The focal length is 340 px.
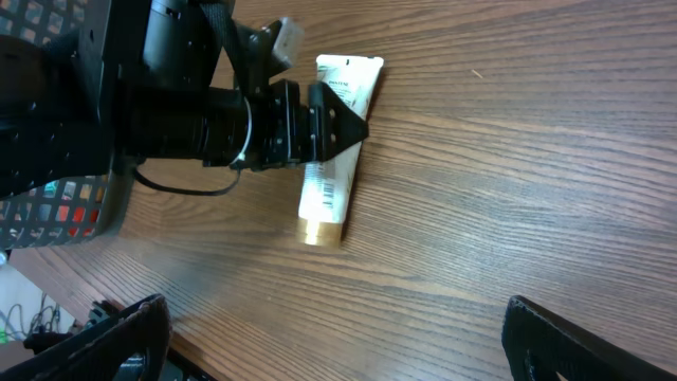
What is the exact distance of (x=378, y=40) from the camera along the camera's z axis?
0.408 metres

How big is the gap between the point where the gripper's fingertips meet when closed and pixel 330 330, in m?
0.302

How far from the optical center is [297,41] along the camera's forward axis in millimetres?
311

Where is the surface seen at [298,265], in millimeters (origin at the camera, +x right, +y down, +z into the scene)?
(-43, 90, 405)

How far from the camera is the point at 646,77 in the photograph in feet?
0.916

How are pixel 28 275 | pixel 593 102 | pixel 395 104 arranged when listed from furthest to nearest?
1. pixel 28 275
2. pixel 395 104
3. pixel 593 102

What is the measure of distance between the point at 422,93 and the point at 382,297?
0.220 metres

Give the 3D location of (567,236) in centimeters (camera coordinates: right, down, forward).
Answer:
(19.5, 4.0, 28.6)

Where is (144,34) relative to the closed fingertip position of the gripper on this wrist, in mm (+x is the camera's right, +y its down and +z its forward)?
(-105, -120, 92)

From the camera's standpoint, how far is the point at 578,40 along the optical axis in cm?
30.8

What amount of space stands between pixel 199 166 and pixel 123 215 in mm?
191

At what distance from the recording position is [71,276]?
0.641 m

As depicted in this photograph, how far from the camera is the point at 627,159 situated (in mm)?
276

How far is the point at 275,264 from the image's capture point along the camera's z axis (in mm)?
421

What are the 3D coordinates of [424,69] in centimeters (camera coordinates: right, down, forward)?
(9.7, -13.0, 37.3)

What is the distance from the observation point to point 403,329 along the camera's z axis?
336 mm

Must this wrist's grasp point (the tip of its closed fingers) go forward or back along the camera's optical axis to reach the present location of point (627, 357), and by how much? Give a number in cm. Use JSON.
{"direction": "back", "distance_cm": 3.3}

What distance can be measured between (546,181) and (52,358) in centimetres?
33.8

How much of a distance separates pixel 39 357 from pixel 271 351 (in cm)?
38.0

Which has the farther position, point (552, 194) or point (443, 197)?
point (443, 197)

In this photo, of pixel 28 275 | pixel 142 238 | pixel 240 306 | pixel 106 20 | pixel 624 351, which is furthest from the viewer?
pixel 28 275

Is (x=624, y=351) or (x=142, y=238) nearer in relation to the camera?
(x=624, y=351)

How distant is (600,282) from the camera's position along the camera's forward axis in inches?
10.63

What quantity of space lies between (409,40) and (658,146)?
0.248 meters

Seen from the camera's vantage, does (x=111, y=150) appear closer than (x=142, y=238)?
Yes

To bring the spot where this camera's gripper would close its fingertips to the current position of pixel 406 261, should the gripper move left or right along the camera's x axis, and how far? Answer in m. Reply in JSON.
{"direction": "right", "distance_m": 0.072}

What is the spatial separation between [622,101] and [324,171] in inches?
10.66
